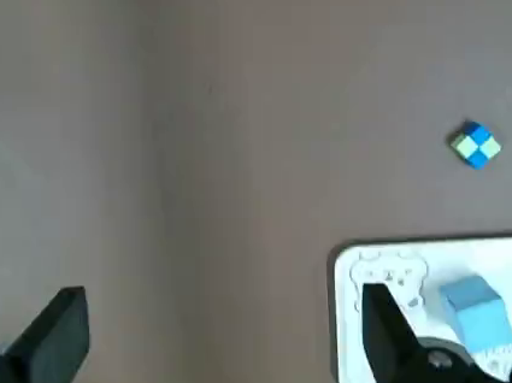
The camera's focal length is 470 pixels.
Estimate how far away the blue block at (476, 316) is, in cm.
54.7
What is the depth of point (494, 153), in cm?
56.7
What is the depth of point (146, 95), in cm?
58.8
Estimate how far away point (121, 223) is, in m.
0.614
